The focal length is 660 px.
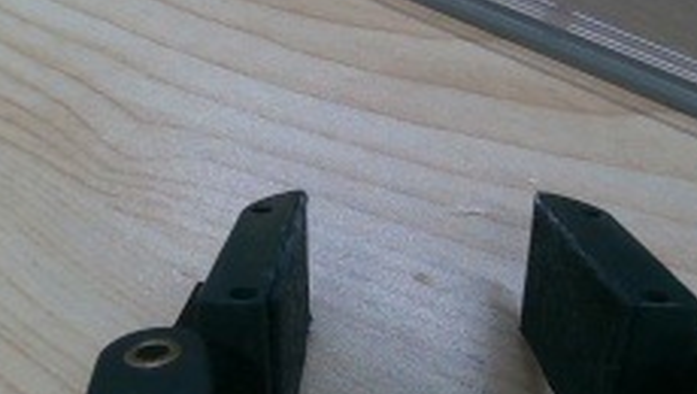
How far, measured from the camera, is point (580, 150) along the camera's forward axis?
0.419 ft

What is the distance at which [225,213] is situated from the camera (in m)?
0.120

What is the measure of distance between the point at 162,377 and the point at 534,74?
0.341 feet

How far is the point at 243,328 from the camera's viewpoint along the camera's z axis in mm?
68

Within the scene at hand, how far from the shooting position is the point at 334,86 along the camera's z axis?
0.446ft

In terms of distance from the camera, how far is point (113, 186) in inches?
4.84

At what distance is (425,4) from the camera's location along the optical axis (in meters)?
0.148

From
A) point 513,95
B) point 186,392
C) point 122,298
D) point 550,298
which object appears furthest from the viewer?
point 513,95

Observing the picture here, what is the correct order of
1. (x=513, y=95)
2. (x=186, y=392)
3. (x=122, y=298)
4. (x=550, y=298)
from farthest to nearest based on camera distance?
(x=513, y=95), (x=122, y=298), (x=550, y=298), (x=186, y=392)

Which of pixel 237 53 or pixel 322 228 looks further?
pixel 237 53

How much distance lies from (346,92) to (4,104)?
0.068m

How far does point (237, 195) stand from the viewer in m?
0.122

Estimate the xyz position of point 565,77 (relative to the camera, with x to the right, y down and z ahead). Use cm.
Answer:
(4.6, -2.5, 13.8)

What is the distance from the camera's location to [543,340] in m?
0.096

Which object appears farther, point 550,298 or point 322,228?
point 322,228

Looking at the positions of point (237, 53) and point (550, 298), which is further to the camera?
point (237, 53)

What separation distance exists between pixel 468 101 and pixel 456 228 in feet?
0.098

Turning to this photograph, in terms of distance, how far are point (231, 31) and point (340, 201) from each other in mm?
49

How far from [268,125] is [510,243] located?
0.052 metres

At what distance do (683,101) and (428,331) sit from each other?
0.239 feet

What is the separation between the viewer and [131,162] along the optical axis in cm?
12.6

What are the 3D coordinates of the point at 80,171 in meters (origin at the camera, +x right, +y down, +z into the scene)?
(-0.050, -0.005, 0.125)

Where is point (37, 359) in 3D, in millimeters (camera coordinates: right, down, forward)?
(-50, 26, 105)
